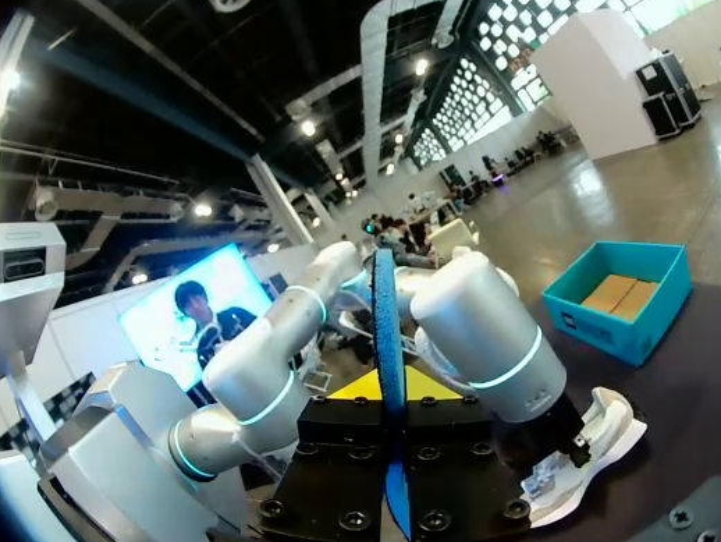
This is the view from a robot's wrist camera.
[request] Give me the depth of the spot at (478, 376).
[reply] 26.0 cm
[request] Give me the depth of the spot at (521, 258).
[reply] 327.7 cm
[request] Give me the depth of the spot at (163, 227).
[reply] 575.8 cm
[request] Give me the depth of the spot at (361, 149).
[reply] 792.5 cm
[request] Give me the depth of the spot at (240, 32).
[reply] 317.9 cm
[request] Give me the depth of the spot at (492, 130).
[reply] 683.9 cm
